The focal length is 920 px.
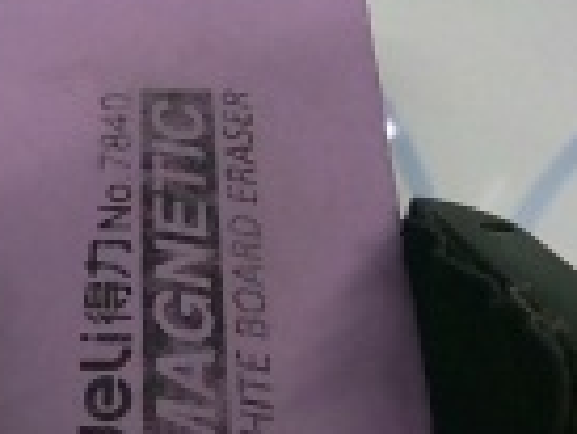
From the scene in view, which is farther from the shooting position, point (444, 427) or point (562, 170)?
point (562, 170)

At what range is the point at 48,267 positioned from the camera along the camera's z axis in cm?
8.7

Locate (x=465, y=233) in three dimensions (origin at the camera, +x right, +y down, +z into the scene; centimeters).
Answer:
(1.6, 0.2, 9.1)

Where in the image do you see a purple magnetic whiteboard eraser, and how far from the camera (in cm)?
[187,322], 8.7 cm

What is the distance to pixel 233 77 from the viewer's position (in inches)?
3.98

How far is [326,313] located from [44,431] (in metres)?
0.03

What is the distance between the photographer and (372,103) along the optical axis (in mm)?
104

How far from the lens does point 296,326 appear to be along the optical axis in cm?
8.9

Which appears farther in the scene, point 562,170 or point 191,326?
point 562,170

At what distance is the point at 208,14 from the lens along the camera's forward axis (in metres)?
0.10

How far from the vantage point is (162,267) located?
89mm

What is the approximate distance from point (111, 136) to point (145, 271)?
0.02 m

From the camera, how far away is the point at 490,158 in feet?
0.49

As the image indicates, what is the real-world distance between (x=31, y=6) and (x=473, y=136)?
0.08m

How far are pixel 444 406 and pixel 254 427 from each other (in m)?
0.02

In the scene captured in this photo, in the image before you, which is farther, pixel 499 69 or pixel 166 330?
pixel 499 69

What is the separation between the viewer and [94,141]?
9.4cm

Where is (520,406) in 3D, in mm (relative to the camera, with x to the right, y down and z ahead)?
(18, 15, 77)
